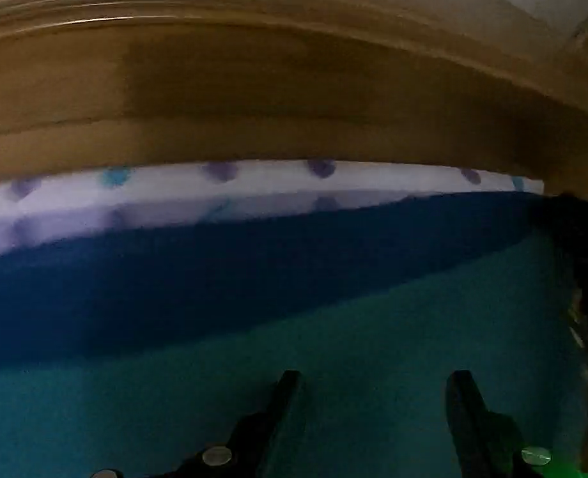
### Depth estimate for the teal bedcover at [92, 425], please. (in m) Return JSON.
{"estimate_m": 0.128}

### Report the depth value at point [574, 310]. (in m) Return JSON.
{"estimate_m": 0.163}

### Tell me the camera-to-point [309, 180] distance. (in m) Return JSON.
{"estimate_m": 0.167}

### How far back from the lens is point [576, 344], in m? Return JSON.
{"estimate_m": 0.159}

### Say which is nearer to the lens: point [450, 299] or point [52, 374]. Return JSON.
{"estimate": "point [52, 374]"}

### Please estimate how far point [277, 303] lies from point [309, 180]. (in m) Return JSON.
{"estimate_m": 0.054}

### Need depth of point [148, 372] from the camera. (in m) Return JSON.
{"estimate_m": 0.142}

